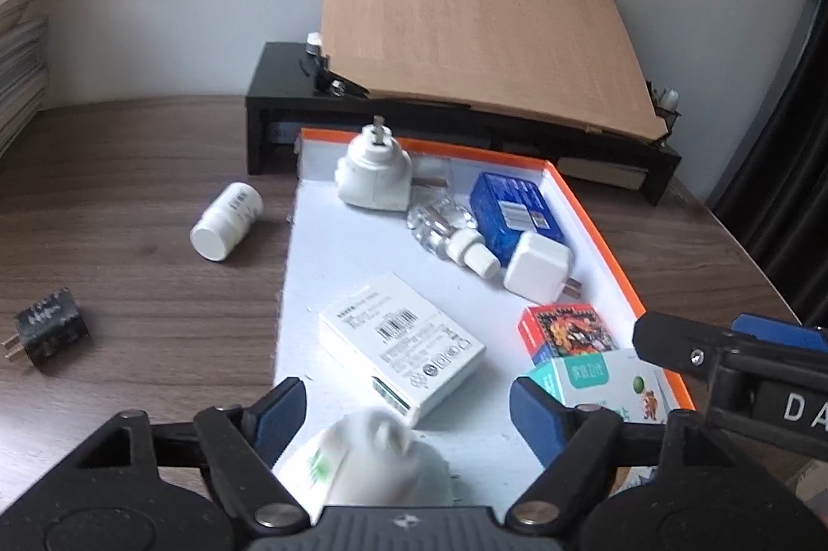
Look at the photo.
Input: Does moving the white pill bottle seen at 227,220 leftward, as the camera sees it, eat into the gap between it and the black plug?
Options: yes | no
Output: yes
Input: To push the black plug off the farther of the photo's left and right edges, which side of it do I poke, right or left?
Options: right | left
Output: left
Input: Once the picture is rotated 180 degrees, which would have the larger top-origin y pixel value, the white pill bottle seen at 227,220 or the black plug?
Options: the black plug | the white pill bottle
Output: the white pill bottle
